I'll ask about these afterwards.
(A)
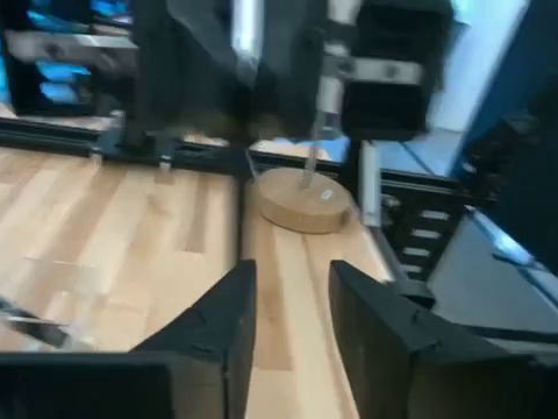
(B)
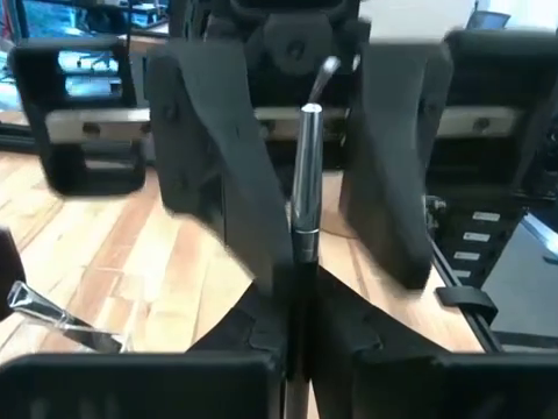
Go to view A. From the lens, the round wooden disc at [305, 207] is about 52.9 cm away.
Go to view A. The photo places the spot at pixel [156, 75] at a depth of 12.5 cm.
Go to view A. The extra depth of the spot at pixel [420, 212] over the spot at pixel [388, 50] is 54.4 cm.
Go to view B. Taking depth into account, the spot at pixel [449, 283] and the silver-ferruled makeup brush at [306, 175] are 42.9 cm apart.
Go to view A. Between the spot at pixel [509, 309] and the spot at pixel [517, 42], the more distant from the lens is the spot at pixel [517, 42].
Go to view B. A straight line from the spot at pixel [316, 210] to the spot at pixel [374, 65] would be 6.3 cm long.
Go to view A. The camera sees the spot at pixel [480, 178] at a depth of 70.2 cm.
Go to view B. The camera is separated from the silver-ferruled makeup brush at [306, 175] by 8.8 cm.
